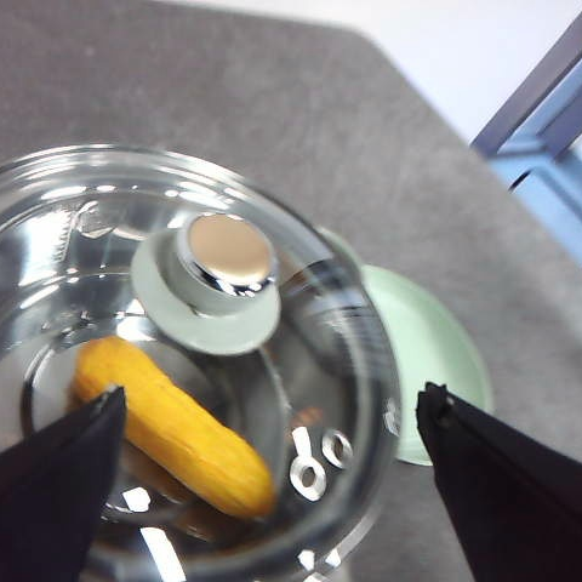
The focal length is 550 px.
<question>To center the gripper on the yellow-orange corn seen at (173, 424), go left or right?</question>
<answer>Left.</answer>
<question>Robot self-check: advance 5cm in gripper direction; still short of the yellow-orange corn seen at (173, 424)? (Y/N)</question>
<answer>Y.</answer>
